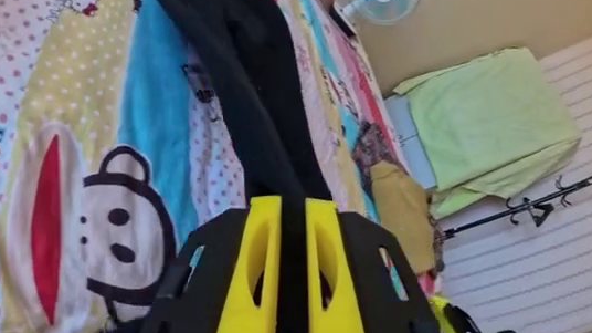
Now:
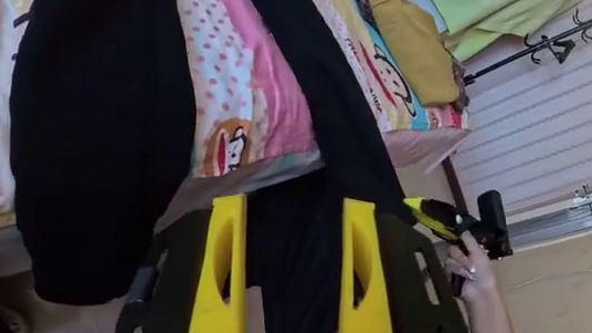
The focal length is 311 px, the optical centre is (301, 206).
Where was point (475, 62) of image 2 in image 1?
[458, 217]
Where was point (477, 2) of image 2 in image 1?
[468, 164]
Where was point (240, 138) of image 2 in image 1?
hidden
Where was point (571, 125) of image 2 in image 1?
[541, 282]
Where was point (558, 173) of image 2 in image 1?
[523, 326]
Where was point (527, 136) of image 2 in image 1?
[497, 291]
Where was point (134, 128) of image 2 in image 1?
hidden
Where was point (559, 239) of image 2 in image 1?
out of view
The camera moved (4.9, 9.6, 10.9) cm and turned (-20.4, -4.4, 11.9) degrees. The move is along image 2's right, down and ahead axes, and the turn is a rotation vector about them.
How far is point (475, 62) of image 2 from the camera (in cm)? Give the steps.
In image 1: (458, 217)
Lens distortion: too large to triangulate
Depth ≈ 211.3 cm
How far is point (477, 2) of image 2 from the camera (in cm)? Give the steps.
In image 1: (468, 164)
Lens distortion: too large to triangulate
Depth ≈ 167.8 cm
